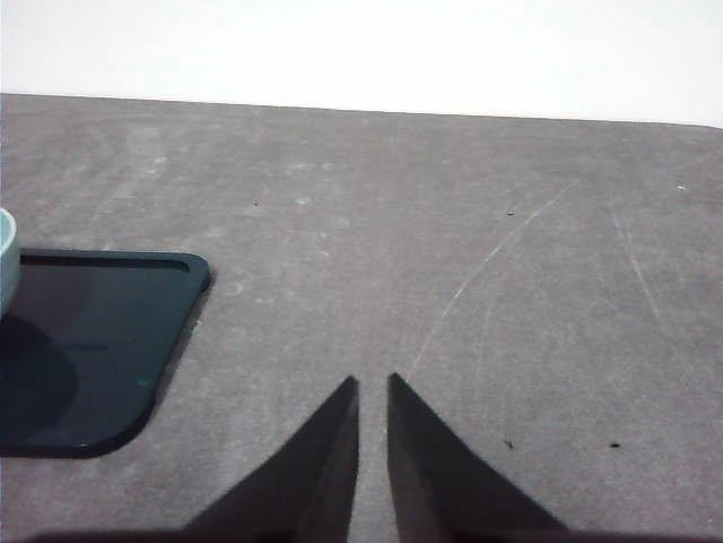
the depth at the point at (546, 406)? 27.3cm, roughly.
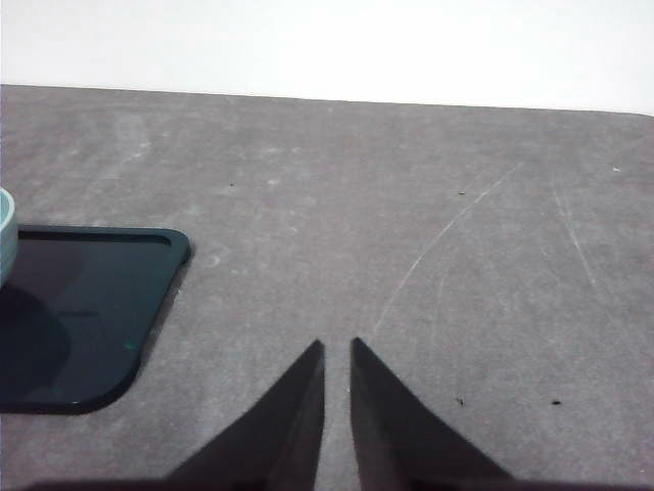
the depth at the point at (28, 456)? 21.3cm, roughly.
